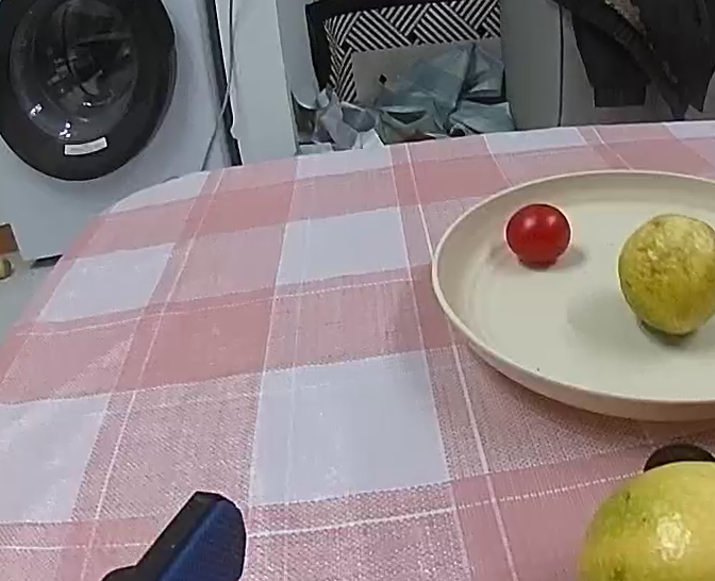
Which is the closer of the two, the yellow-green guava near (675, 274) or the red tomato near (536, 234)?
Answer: the yellow-green guava
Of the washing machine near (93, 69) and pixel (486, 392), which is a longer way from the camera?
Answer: the washing machine near (93, 69)
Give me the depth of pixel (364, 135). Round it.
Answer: approx. 151 cm
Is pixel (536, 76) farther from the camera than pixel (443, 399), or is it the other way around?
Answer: pixel (536, 76)
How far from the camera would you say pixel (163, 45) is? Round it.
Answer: approx. 130 cm
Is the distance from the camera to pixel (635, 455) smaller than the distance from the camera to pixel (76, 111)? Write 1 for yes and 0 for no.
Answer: 1
